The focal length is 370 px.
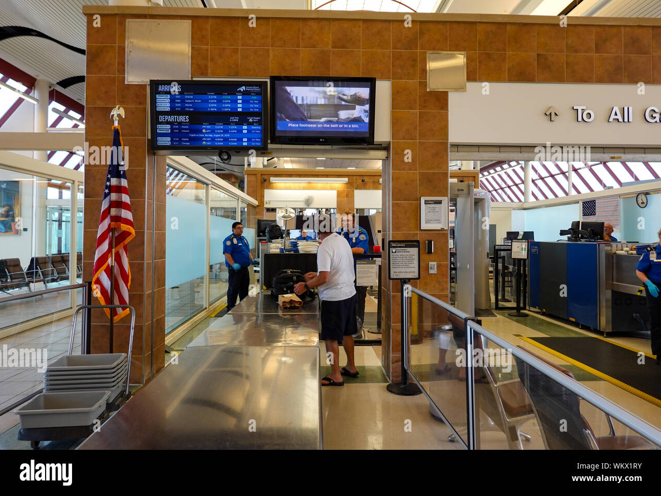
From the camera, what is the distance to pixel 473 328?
2.03m

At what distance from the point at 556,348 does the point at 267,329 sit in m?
4.39

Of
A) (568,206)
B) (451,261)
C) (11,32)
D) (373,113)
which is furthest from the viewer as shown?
(568,206)

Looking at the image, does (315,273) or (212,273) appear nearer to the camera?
(315,273)

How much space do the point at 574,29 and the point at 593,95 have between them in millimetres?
747

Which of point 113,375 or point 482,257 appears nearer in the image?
point 113,375

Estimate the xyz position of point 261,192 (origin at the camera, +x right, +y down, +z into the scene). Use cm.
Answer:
(-271, -218, 1445)

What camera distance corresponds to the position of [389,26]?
401 centimetres

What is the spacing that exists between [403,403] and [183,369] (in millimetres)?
2263

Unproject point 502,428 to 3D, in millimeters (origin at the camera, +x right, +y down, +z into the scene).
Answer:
(892, 940, 1918)

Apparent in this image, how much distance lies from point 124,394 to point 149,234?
1717 mm

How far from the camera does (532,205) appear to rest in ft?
52.3

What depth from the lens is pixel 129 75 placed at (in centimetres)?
385

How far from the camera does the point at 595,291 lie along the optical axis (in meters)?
6.01

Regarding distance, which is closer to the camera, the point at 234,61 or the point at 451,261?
the point at 234,61

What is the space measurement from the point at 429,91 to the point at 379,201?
1019cm

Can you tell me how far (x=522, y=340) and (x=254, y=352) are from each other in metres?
4.70

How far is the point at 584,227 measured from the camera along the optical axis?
25.4 feet

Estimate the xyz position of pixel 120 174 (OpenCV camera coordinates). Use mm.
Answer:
(-2015, -703, 3540)

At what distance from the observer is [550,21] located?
4027mm

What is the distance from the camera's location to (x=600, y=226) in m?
7.06

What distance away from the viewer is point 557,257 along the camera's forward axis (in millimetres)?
7006
